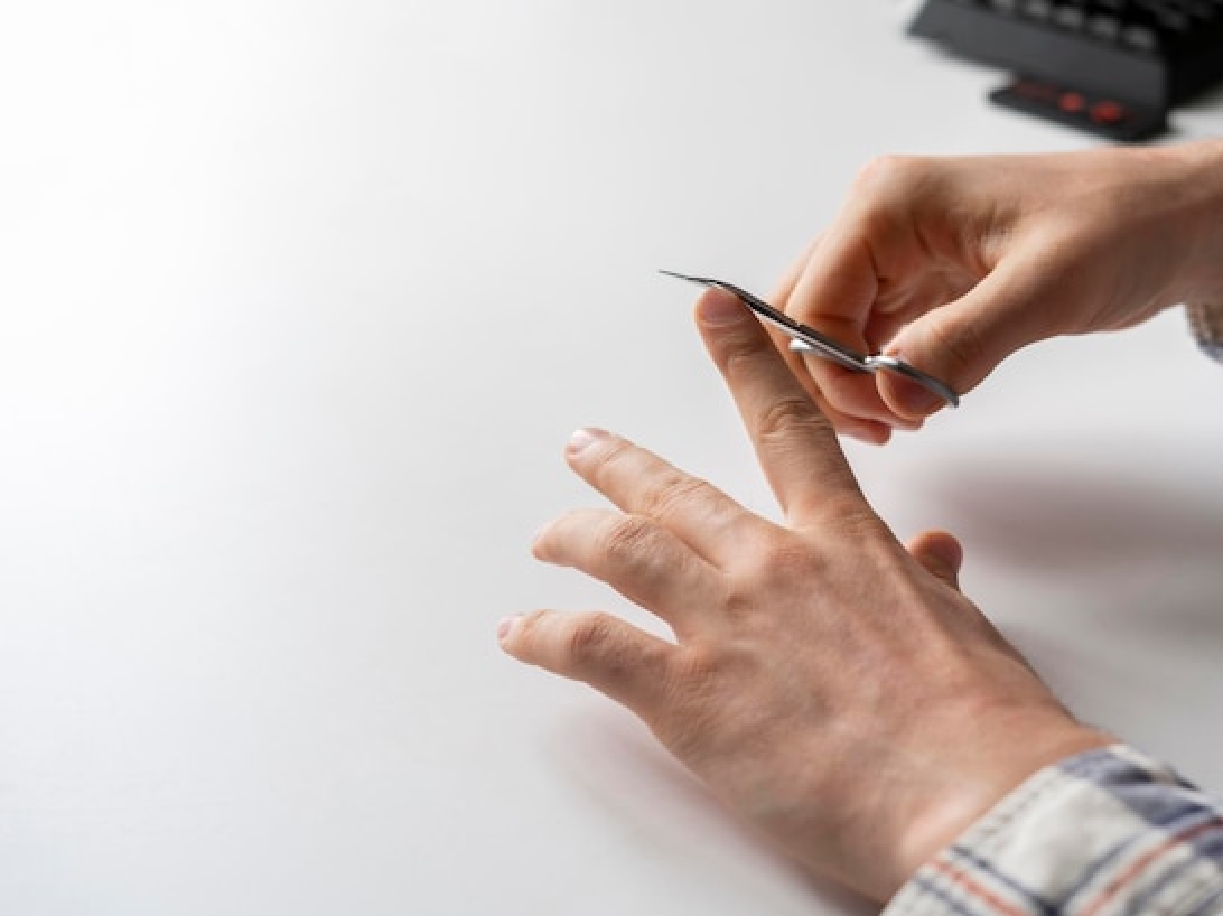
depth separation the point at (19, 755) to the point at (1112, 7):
0.321 m
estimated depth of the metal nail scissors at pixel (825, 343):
0.769 m
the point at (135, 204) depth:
0.949 m
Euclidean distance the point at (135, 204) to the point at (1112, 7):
0.366 m
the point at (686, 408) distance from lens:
0.843 m
